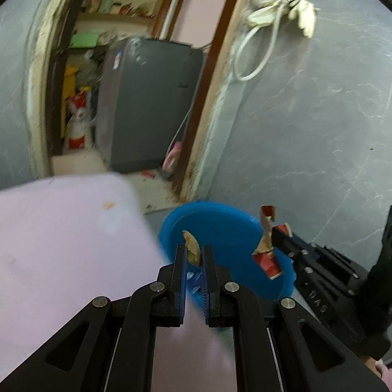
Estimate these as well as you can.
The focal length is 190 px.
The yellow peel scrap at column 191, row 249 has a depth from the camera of 4.8 inches.
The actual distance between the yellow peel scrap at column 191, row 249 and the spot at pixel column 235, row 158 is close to 31.7 inches.
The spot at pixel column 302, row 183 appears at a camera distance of 24.0 inches.
